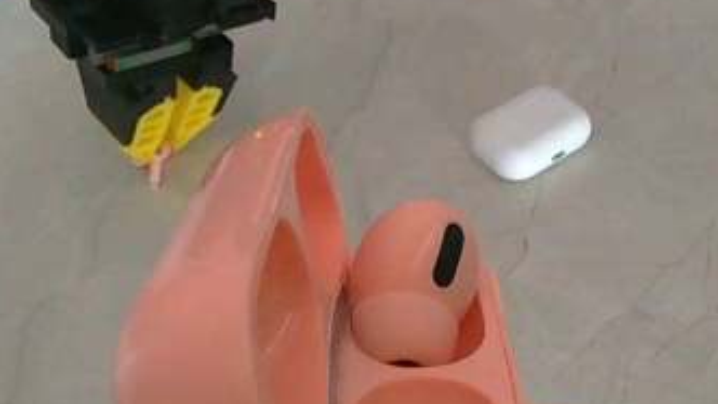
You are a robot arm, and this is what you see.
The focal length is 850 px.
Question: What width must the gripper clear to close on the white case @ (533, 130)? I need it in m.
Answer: The white case @ (533, 130): about 0.058 m.

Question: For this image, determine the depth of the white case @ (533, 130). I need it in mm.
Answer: Approximately 431 mm.

